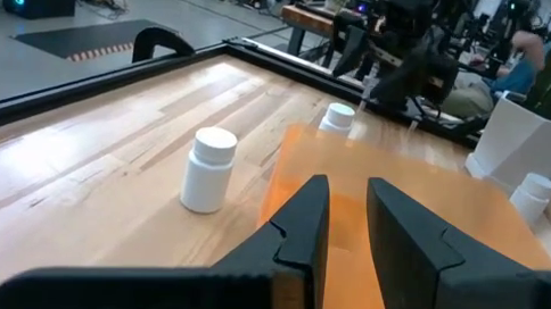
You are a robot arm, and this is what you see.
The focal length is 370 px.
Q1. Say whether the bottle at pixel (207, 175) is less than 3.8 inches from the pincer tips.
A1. nope

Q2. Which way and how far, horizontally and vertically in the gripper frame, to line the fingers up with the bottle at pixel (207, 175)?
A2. left by 4.1 inches / down by 3.4 inches

